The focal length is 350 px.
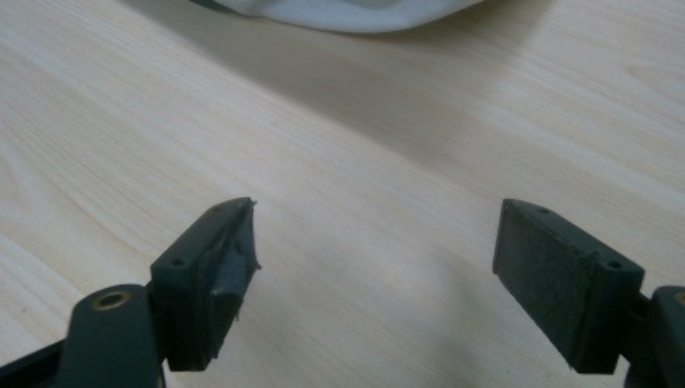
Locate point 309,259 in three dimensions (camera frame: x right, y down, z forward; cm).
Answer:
(-1.2, 2.4, 12.8)

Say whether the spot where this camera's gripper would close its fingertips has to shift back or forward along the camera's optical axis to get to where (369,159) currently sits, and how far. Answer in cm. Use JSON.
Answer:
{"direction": "forward", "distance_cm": 3.2}

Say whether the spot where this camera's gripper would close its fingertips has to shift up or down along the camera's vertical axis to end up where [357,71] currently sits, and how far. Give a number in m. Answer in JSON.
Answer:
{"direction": "up", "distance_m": 0.063}

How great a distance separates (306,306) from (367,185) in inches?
2.01

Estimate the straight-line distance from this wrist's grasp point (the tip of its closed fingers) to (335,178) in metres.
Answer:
0.033

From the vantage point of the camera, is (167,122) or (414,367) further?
(167,122)

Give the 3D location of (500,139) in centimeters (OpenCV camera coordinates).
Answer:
(6.6, -2.3, 14.7)

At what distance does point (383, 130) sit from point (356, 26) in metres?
0.058

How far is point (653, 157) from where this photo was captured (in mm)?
142

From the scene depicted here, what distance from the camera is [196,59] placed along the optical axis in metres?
0.170

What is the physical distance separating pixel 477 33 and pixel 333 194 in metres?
0.112

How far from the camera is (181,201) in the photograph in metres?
0.138

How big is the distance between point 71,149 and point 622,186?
22.7 cm

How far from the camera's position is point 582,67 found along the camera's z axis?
163 millimetres

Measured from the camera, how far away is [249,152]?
0.481 ft

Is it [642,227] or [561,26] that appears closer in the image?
[642,227]

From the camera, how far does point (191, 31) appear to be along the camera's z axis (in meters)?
0.177

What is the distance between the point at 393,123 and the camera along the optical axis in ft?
0.495

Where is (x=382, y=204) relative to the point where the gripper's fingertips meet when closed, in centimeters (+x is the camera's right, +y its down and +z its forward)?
(0.7, -0.2, 2.4)

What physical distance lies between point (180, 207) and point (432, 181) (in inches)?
3.92

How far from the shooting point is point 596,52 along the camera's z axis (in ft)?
0.546

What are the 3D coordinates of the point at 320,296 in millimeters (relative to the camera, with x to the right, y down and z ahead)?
(-7, 36, 122)

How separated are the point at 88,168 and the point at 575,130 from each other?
20.6 centimetres

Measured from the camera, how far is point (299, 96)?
0.520 feet
